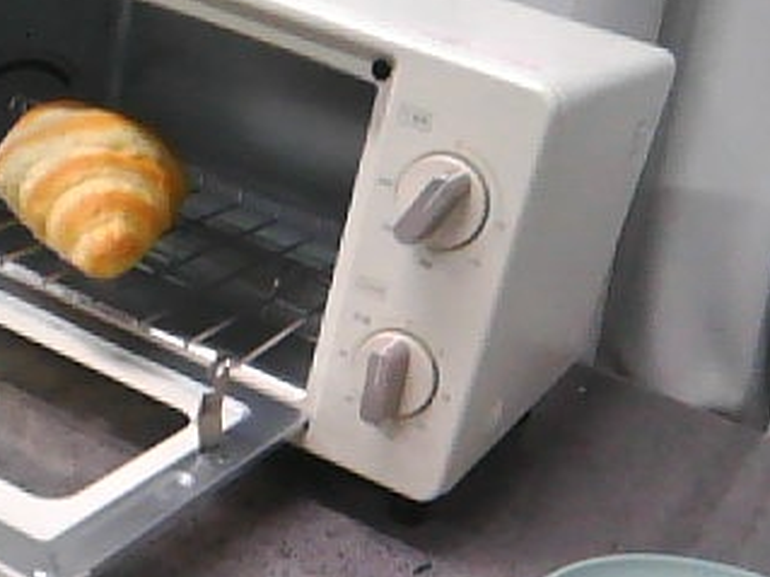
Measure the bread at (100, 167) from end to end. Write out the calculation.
True span ≈ 7.2 cm
Edge pixels: (35, 238), (142, 123)
Span in the image = sqrt((142 - 35)^2 + (238 - 123)^2) = 157 px
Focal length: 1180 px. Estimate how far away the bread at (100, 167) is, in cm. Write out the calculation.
Distance from the camera = focal length * true span / span in the image = 1180 * 7.2 / 157 = 54.1 cm
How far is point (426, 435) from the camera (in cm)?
47.6
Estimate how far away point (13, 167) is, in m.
0.517
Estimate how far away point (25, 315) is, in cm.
53.2
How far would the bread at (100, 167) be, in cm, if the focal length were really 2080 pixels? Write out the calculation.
Distance from the camera = focal length * true span / span in the image = 2080 * 7.2 / 157 = 95.4 cm
